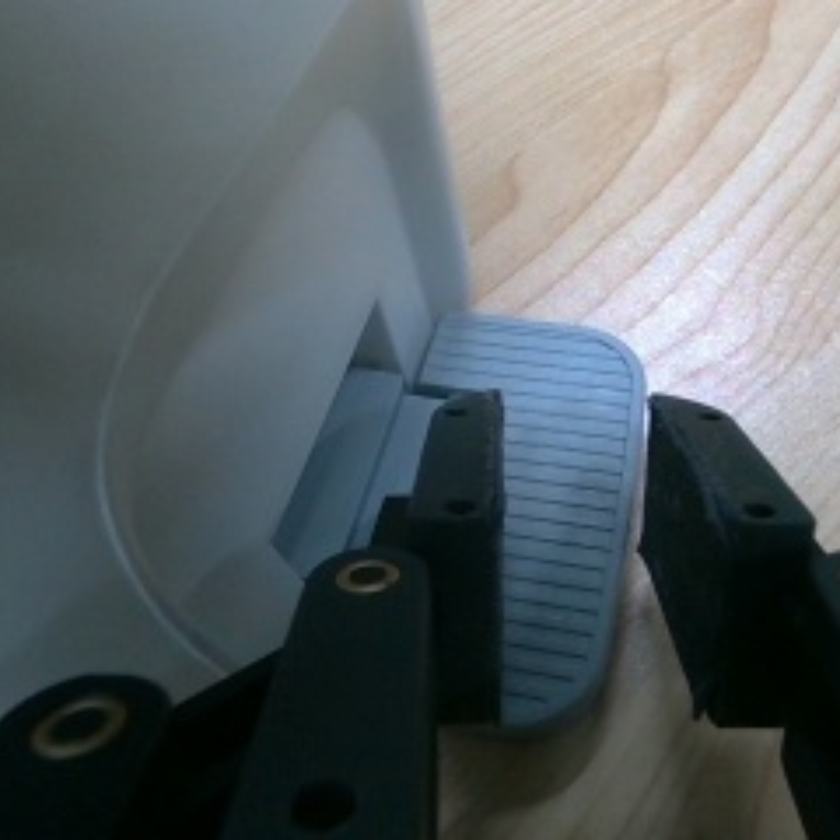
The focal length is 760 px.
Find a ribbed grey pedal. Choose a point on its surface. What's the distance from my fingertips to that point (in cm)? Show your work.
Where the fingertips would meet: pixel (565, 470), depth ≈ 11.4 cm
Ribbed grey pedal: pixel (565, 376), depth ≈ 11.6 cm
Forward = object depth - fingertip depth = 11.6 - 11.4 = 0.2 cm
Right of the fingertips ≈ 0.0 cm
Down from the fingertips ≈ -1.4 cm
Distance = sqrt(forward^2 + right^2 + down^2) = sqrt(0.2^2 + 0.0^2 + (-1.4)^2) = 1.4 cm
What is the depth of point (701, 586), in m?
0.08
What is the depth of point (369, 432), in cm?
10.7
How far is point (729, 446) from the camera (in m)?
0.09
